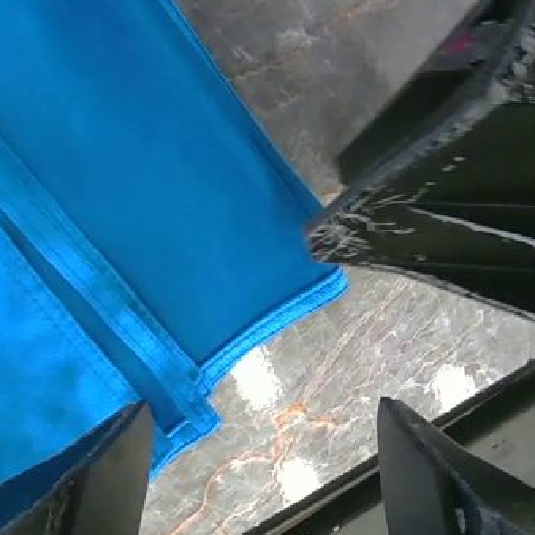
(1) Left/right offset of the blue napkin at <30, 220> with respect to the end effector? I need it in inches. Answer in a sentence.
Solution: Laterally, the blue napkin at <30, 220> lies away from the gripper tips by 2.7 inches to the left.
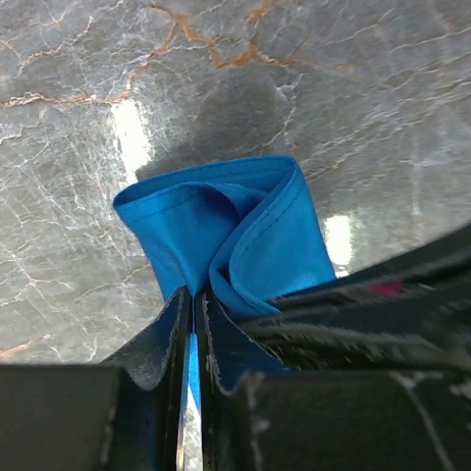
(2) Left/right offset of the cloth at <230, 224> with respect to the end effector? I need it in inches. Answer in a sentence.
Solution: Laterally, the cloth at <230, 224> lies away from the gripper tips by 0.5 inches to the right.
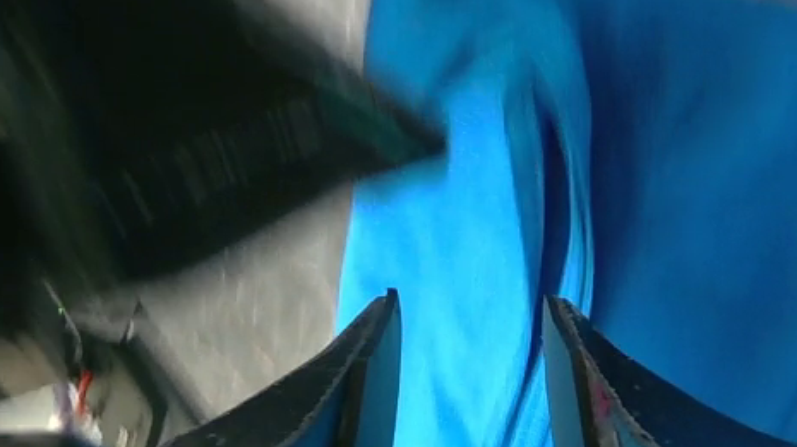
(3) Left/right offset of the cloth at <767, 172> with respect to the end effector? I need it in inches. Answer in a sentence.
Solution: Laterally, the cloth at <767, 172> lies away from the gripper tips by 2.7 inches to the right.
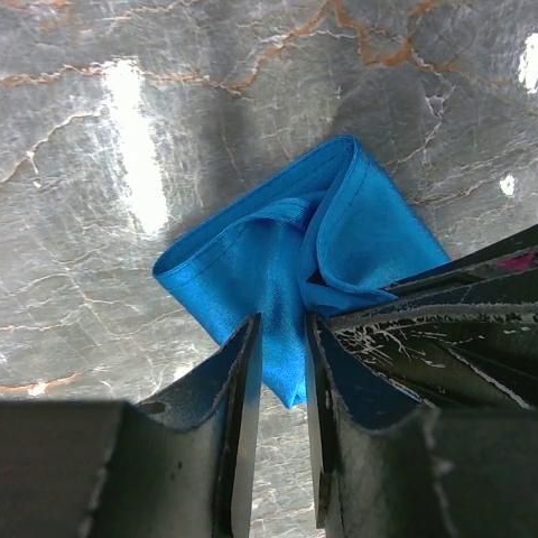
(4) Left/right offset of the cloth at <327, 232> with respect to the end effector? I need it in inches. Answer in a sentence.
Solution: Laterally, the cloth at <327, 232> lies away from the gripper tips by 0.5 inches to the right.
